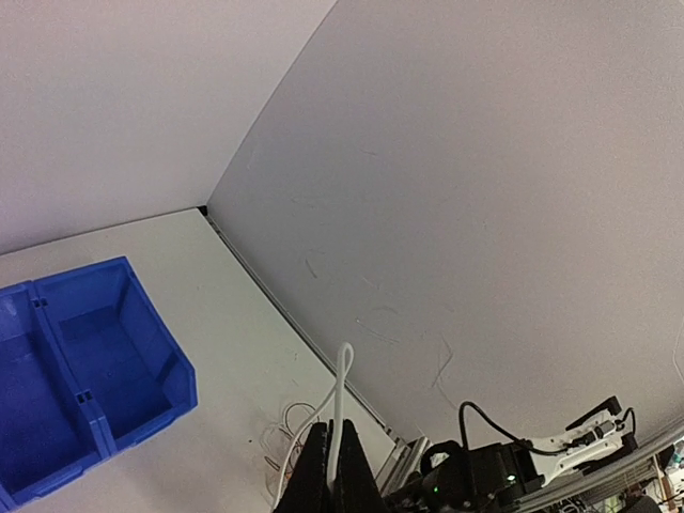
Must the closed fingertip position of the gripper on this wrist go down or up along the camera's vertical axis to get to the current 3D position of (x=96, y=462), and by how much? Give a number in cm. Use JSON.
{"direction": "down", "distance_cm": 19.9}

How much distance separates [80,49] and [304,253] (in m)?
0.556

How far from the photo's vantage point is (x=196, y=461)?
0.451 meters

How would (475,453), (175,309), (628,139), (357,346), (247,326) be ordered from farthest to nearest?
(357,346), (247,326), (175,309), (628,139), (475,453)

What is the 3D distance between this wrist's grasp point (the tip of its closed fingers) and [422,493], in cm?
26.6

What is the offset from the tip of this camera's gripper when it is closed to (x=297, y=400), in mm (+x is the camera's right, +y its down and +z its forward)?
(-63, 226, 549)

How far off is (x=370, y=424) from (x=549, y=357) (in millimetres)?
384

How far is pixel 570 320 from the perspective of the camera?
523 mm

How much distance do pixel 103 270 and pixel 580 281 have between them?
73.9cm

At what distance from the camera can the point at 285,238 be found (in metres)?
0.766

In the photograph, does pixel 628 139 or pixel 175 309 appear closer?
pixel 628 139

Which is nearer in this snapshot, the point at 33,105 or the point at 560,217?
the point at 33,105

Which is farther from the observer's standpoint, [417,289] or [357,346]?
[357,346]

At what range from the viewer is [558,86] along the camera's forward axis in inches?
17.72

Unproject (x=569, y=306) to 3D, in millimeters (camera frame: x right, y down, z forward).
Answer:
(401, 92, 520)

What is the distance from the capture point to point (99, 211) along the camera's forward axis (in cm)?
58.2

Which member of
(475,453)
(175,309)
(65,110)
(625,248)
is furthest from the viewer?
(175,309)

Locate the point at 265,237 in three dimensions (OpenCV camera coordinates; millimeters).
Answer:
(-144, -30, 792)

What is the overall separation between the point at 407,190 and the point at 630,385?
1.837 feet

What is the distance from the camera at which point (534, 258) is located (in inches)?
21.10

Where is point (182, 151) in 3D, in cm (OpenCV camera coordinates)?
(-28.6, -19.2, 64.1)

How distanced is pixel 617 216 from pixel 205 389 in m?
0.722

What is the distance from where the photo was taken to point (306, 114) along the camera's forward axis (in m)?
0.676

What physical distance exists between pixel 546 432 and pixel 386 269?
472 mm

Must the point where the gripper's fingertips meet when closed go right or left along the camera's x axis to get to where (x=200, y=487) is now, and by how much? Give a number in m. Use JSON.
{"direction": "left", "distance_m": 0.188}

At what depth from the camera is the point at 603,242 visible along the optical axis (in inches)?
18.53

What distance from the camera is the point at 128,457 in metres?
0.392
